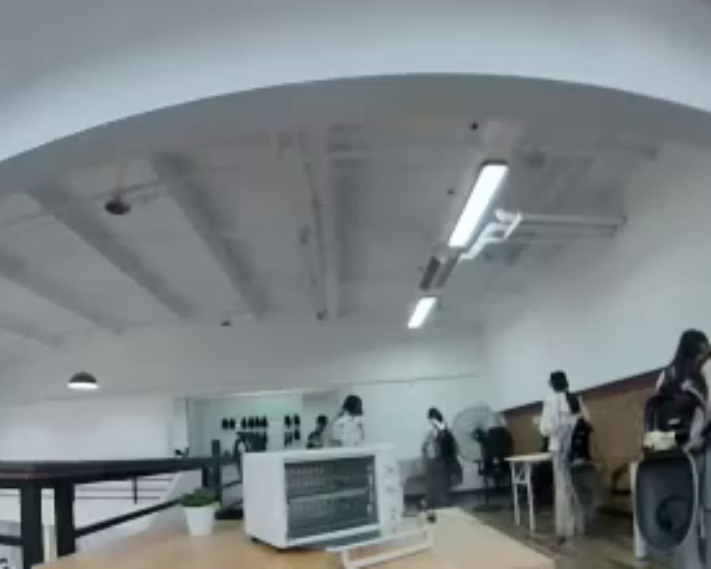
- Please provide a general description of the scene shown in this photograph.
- The photograph shows a bright indoor space with white walls and a white beamed ceiling fitted with lights. In the foreground, a countertop oven and a small potted plant rest on a wooden surface. Several people are standing in the background, near a large fan and some tables.
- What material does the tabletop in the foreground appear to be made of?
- The tabletop appears to be made of light-coloured wood.
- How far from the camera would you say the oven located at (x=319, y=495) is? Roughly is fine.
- 1.0 metres, roughly.
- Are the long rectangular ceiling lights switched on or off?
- The long rectangular ceiling lights are switched on.
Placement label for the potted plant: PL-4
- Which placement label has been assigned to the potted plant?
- The label is PL-4.
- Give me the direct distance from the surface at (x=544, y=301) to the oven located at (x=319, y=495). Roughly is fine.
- About 5.0 metres, straight-line.
